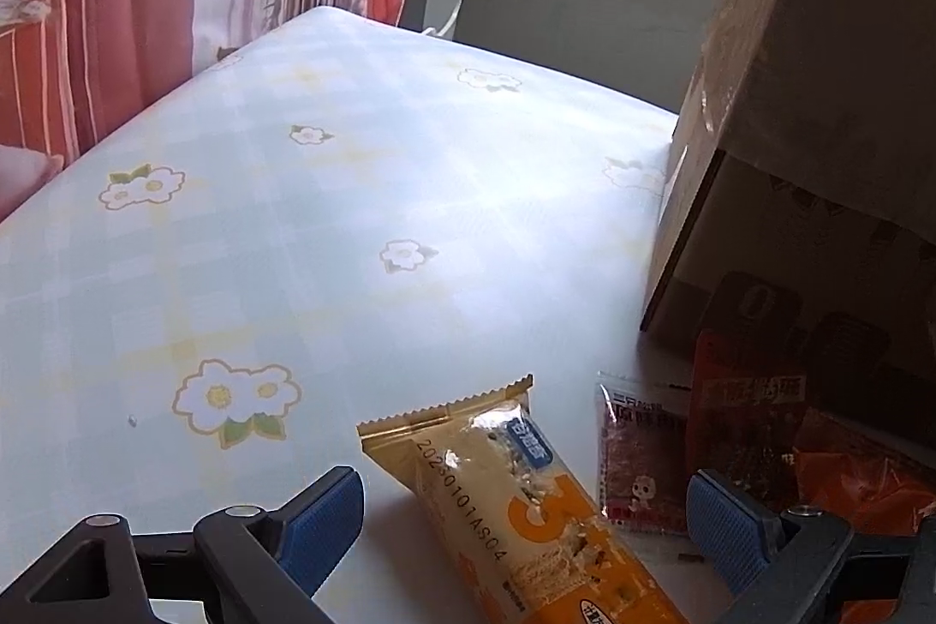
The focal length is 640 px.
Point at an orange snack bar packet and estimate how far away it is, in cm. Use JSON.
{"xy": [556, 581], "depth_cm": 16.2}
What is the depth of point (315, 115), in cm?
35.1
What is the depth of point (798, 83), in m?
0.17
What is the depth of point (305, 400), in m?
0.22
